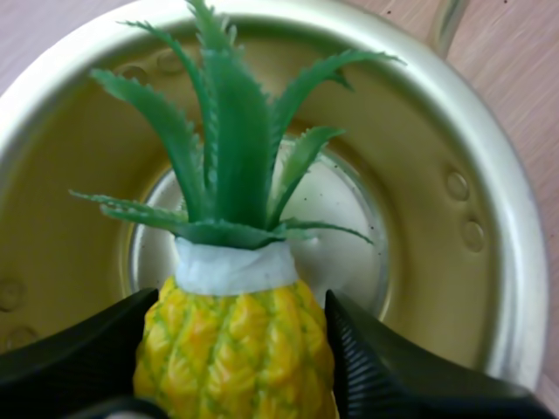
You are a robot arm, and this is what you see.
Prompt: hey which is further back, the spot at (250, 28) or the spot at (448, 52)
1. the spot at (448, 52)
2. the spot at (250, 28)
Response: 1

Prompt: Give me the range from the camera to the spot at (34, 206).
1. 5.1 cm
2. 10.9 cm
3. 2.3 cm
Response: 2

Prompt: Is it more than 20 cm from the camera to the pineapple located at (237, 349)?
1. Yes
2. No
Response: 2

